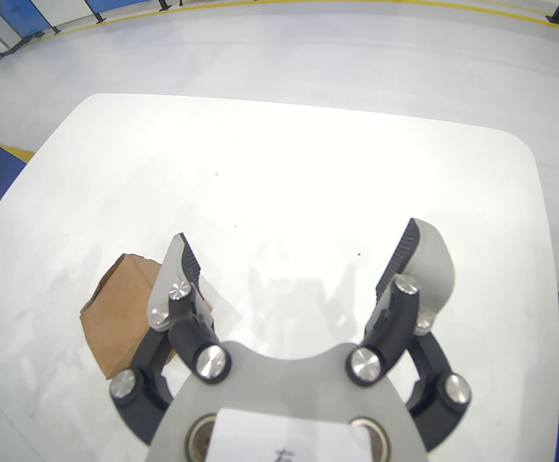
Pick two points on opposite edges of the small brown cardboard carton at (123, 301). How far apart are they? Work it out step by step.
Actual size ≈ 9.8 cm
Opposite edges: (94, 357), (147, 259)
Apparent size = sqrt((147 - 94)^2 + (357 - 259)^2) = 111 px
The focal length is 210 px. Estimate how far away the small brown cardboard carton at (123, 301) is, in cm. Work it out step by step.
Distance = focal length * actual size / apparent size = 210 * 9.8 / 111 = 18.5 cm
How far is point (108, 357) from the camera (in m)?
0.170
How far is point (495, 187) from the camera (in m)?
0.276
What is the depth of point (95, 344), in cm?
17.7
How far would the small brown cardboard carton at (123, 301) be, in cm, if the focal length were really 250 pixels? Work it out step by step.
Distance = focal length * actual size / apparent size = 250 * 9.8 / 111 = 22.1 cm
